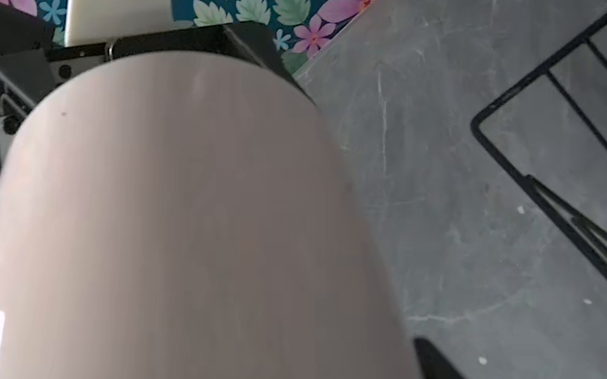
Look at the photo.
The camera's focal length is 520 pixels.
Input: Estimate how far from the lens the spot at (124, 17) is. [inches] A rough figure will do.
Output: 8
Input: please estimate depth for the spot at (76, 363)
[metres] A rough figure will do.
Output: 0.06
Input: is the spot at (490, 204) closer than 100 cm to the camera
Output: Yes
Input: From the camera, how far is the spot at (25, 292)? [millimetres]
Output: 70
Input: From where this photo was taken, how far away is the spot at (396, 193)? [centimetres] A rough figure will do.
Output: 51
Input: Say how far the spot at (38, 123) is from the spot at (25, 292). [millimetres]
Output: 34
